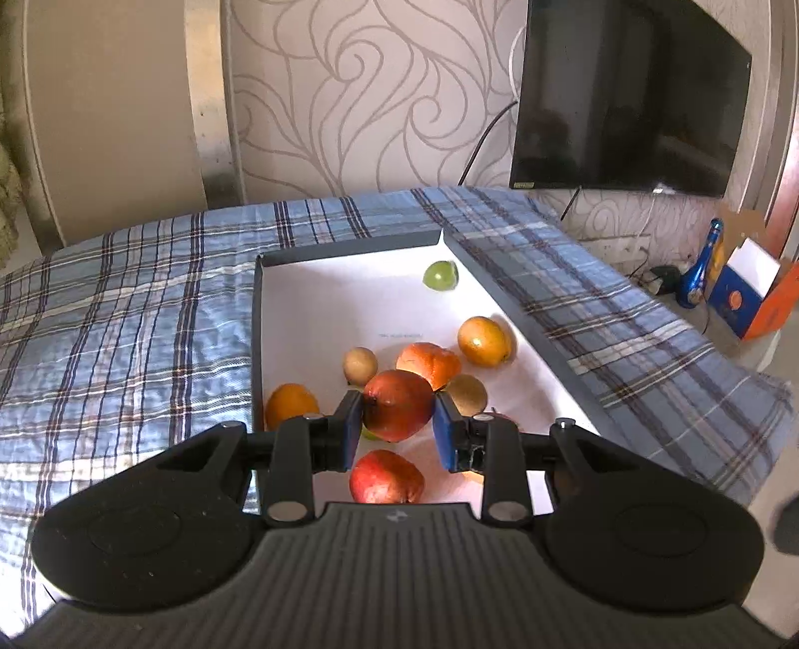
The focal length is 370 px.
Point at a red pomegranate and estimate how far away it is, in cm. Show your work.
Position in the image: (397, 412)
Opposite edges: (399, 369), (399, 442)
Size in pixels = 442 − 369 = 73 px
Real size ≈ 2.8 cm
Distance from the camera = focal length × real size ÷ size in pixels = 370 × 2.8 ÷ 73 = 14.2 cm
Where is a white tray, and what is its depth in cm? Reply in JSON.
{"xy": [319, 309], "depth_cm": 30.1}
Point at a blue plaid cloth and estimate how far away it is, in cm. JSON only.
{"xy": [124, 309], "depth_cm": 30.4}
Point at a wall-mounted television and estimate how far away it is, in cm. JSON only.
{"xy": [629, 96], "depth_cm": 54.7}
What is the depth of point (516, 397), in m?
0.230
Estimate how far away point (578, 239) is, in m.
0.843
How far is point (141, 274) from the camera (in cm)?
34.7
